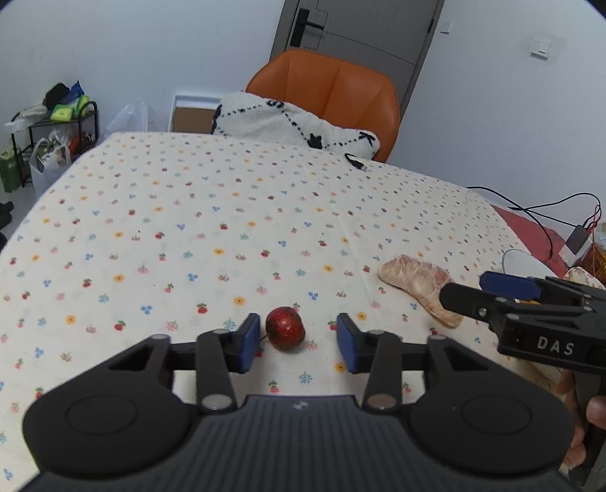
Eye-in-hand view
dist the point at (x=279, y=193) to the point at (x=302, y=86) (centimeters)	65.8
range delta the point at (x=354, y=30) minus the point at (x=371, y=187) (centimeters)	81.3
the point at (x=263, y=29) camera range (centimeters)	114.7
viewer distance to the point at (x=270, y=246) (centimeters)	23.8
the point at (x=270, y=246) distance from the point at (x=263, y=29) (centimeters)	150.8
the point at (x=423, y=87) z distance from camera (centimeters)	136.4
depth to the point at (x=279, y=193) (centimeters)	30.6
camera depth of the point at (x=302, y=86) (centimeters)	77.8
